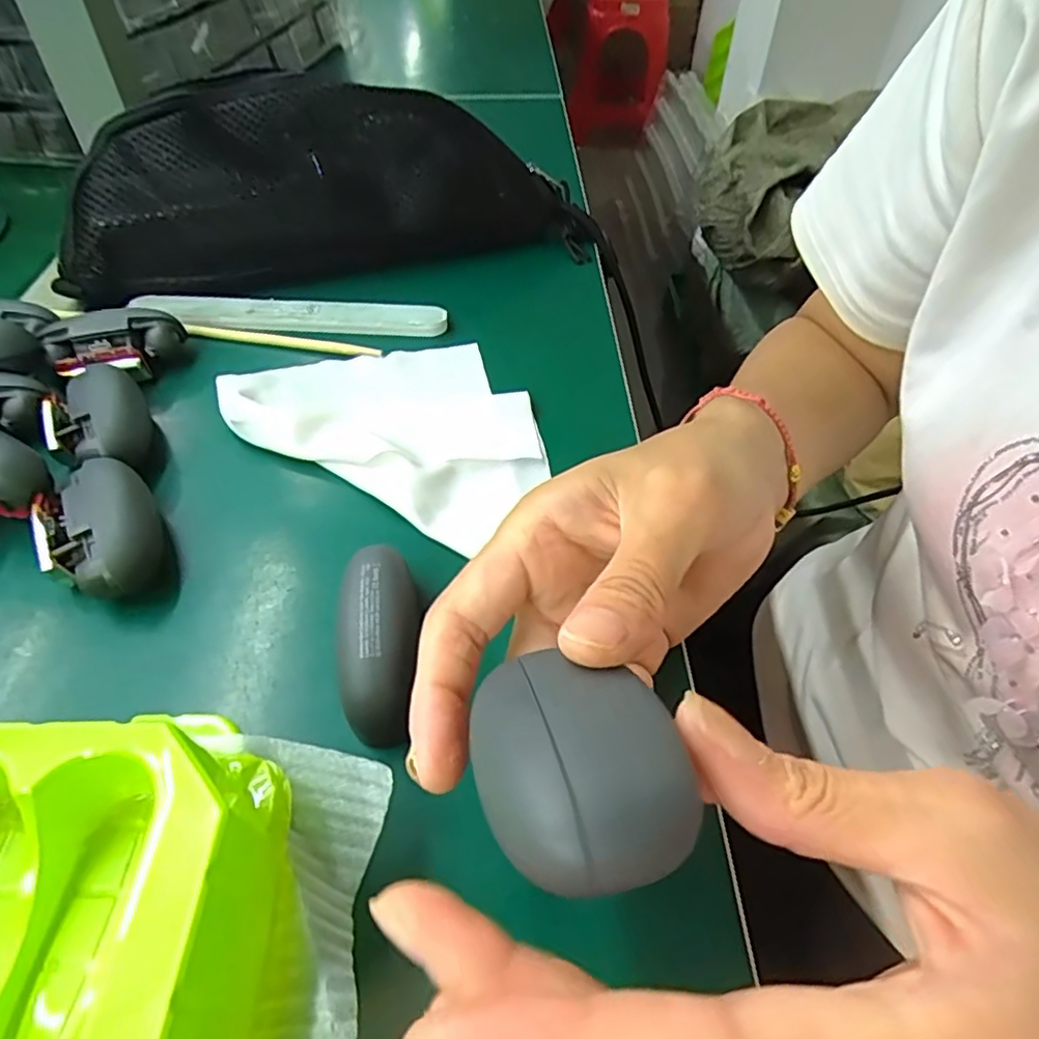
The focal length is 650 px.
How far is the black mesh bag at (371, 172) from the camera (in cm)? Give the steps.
Edges: (55, 281), (610, 245)
True size ≈ 32.3 cm
Size in pixels = sqrt((610 - 55)^2 + (281 - 245)^2) = 556 px
Distance = focal length * true size / size in pixels = 650 * 32.3 / 556 = 37.8 cm
